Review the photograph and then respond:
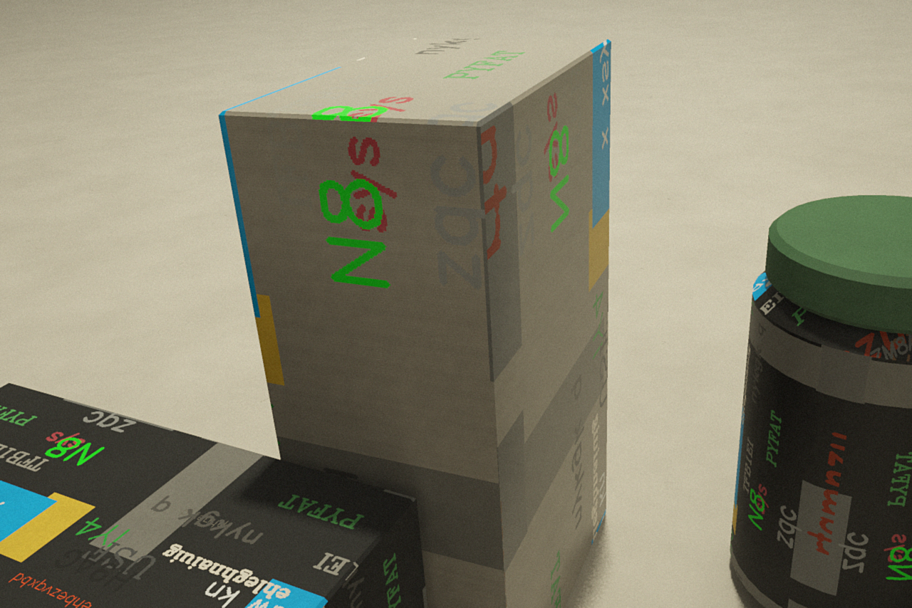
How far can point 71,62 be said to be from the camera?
4.630 ft

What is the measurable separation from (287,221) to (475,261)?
0.153ft

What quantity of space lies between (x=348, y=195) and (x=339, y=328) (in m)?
0.03

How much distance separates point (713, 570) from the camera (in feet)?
0.96

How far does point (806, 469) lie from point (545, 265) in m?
0.09

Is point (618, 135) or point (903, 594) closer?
point (903, 594)

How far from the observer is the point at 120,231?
64.5cm

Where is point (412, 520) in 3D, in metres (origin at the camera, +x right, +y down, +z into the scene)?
(-0.011, 0.053, 0.215)

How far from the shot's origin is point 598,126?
24.9cm

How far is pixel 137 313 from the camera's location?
0.51m

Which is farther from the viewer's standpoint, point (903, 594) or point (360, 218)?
point (903, 594)

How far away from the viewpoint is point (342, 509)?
212mm

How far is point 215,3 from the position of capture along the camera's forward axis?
6.919 ft

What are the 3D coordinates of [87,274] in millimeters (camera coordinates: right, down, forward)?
(-240, -19, 572)

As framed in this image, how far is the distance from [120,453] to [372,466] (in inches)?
2.88

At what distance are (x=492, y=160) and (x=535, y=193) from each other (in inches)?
1.16

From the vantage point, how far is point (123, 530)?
0.689 ft

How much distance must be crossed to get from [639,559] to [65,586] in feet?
0.61

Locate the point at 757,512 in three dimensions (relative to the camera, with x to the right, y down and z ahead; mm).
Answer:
(90, 62, 262)

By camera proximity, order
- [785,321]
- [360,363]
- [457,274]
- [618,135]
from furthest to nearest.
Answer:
[618,135] > [785,321] > [360,363] > [457,274]

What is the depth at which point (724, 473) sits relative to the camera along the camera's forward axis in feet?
1.12

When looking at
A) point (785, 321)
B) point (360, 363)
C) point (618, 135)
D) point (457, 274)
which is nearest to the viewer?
point (457, 274)
